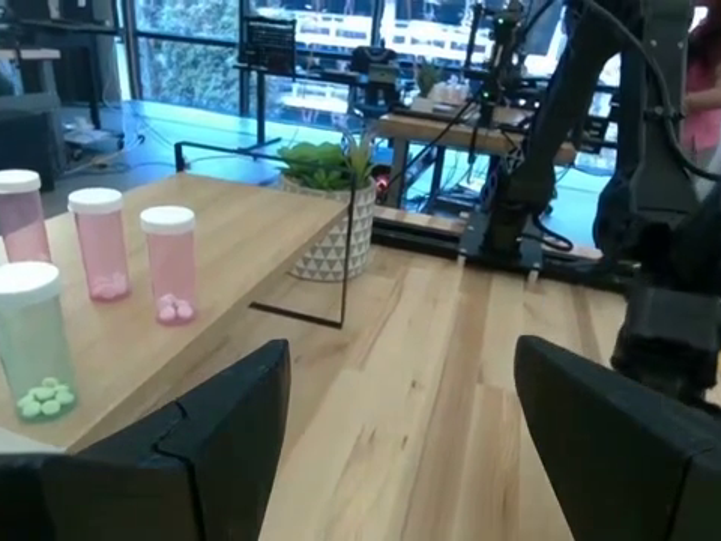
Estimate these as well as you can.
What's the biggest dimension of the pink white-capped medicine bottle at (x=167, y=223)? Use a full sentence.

A ruler laid along the pink white-capped medicine bottle at (x=167, y=223) would read about 6.5 centimetres.

